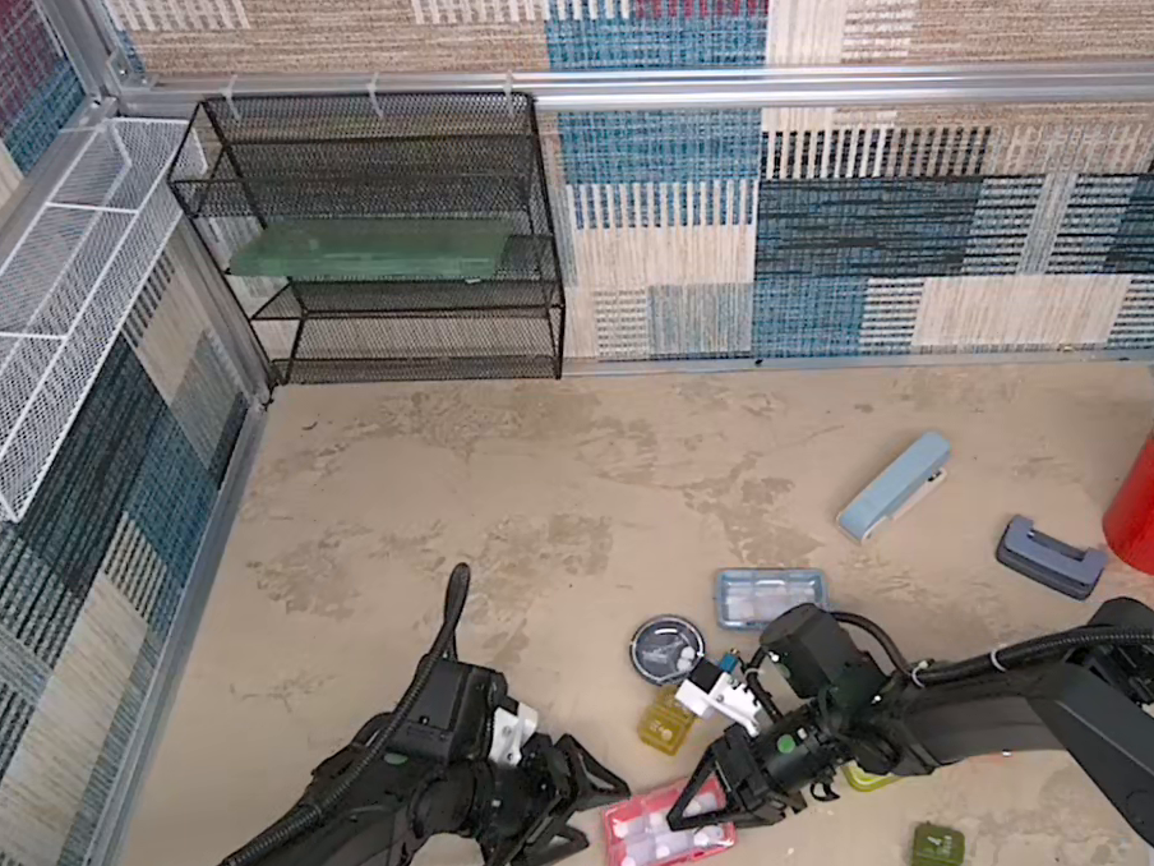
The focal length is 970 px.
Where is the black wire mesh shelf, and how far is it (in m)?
(367, 227), 1.087 m
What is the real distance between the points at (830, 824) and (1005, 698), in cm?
33.8
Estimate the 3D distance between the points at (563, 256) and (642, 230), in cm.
10.1
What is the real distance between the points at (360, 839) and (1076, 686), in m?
0.42
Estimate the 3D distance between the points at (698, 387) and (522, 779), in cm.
58.1
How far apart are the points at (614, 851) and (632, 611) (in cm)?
24.7
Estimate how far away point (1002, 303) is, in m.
1.22
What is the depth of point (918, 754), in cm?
70.4
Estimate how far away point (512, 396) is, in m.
1.21
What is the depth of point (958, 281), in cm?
119.3
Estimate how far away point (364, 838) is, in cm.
57.9
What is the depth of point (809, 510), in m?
1.09
